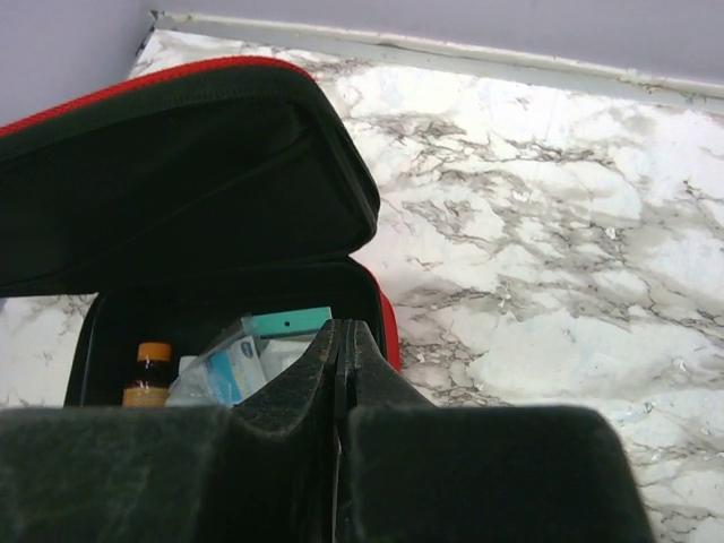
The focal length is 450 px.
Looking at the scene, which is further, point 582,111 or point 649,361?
point 582,111

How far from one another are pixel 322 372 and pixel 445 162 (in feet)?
1.276

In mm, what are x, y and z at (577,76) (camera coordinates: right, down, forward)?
(220, -203, 454)

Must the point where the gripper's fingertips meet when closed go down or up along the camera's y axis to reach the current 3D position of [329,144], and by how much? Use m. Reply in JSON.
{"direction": "up", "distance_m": 0.071}

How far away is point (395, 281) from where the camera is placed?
1.385ft

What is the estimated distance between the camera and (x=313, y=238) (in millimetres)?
289

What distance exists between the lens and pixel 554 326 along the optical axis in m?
0.384

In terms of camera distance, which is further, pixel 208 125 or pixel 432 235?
pixel 432 235

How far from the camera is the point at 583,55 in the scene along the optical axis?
0.453 meters

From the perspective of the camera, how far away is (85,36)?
0.555 meters

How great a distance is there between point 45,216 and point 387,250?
0.292 m

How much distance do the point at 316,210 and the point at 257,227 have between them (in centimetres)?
3.6

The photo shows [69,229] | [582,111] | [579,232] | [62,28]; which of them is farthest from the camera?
[62,28]

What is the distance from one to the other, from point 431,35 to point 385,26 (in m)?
0.056

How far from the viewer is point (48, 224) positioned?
0.637 ft

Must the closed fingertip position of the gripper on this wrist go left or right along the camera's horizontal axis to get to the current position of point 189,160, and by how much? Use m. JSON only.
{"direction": "left", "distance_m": 0.059}

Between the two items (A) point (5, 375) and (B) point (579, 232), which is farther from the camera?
(A) point (5, 375)

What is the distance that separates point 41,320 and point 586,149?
0.594 m

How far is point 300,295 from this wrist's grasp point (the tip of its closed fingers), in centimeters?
26.0

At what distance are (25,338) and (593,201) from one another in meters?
0.599

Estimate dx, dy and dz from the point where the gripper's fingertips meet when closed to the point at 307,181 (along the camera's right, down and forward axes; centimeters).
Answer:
(-2.0, -6.2, 6.3)

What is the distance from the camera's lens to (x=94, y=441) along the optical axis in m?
0.033

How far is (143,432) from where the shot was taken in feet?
0.109

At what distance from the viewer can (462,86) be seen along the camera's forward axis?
18.65 inches

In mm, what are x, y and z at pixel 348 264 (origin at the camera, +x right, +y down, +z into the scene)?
(-12, -7, 344)

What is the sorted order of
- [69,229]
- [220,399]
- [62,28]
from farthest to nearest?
1. [62,28]
2. [220,399]
3. [69,229]

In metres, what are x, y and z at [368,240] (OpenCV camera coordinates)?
(0.003, -0.024, 0.318)
